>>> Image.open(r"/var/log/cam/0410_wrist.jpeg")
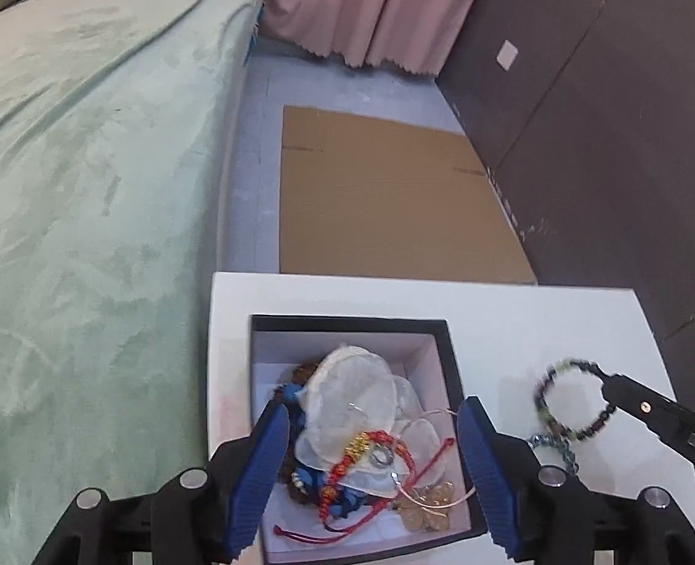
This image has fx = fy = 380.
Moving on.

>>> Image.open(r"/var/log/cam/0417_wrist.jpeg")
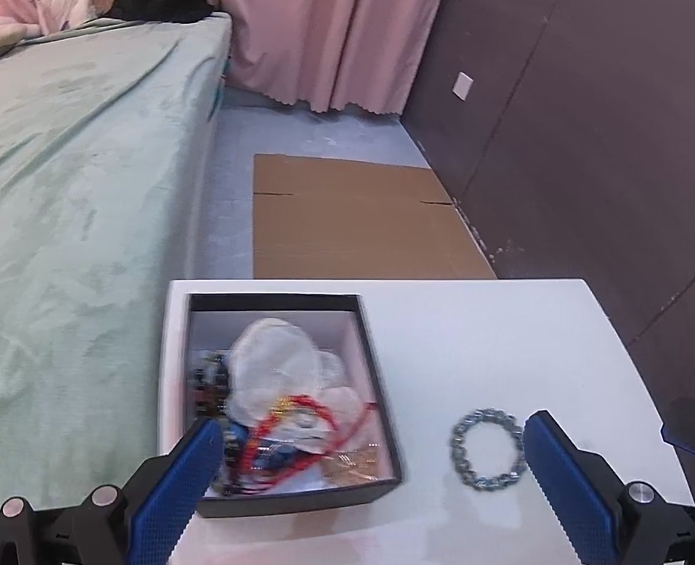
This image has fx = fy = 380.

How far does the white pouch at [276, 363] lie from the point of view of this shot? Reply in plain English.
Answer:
From the look of it, the white pouch at [276, 363] is 8.2 inches from the camera.
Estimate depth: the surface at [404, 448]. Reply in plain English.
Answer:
Relative to the camera, the surface at [404, 448] sits at a depth of 9.1 inches.
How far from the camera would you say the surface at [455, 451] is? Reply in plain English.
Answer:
The surface at [455, 451] has a depth from the camera of 9.2 inches.
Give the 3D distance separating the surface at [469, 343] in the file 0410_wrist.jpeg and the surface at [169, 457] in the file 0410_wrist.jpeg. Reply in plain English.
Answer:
Going straight from the surface at [469, 343] in the file 0410_wrist.jpeg to the surface at [169, 457] in the file 0410_wrist.jpeg covers 8.6 inches.
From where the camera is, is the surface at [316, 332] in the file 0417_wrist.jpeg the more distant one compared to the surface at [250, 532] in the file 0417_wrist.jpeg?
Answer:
Yes
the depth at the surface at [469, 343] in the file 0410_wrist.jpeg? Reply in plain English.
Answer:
The image puts the surface at [469, 343] in the file 0410_wrist.jpeg at a depth of 10.6 inches.
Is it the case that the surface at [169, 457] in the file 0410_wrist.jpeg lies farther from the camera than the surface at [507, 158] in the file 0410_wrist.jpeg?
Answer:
No
